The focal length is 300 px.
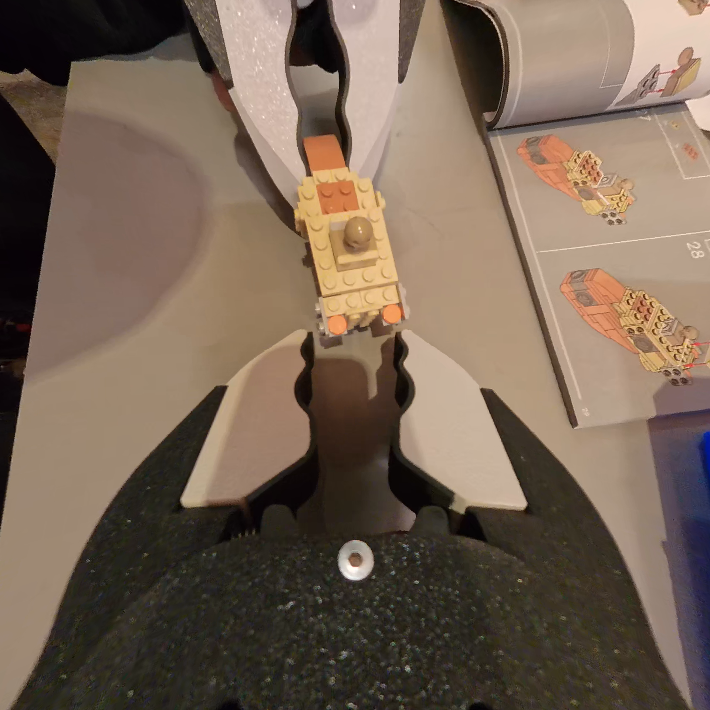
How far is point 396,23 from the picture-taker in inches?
4.53

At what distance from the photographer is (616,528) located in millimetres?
133

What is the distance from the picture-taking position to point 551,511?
2.41 inches

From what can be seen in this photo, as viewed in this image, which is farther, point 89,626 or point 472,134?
point 472,134

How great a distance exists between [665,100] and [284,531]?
292 millimetres

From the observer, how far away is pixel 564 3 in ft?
0.527

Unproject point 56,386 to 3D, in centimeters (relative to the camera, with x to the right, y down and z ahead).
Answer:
(-15.8, 1.7, 15.8)

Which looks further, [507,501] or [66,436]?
[66,436]

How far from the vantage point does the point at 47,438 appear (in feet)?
0.495

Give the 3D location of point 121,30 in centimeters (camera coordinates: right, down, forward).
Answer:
(-16.1, -22.4, 20.6)

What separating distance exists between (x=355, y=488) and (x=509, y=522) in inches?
3.62

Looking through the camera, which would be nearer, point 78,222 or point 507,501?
point 507,501

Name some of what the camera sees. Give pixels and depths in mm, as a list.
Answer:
- orange studs (391, 314): 127 mm
- model (345, 249): 113 mm

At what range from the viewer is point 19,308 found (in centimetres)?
17.4

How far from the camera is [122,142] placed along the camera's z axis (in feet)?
0.650

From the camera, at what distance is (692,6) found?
153 millimetres

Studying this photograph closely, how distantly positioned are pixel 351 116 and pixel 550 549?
6.32 inches

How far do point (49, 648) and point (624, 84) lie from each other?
0.971 feet
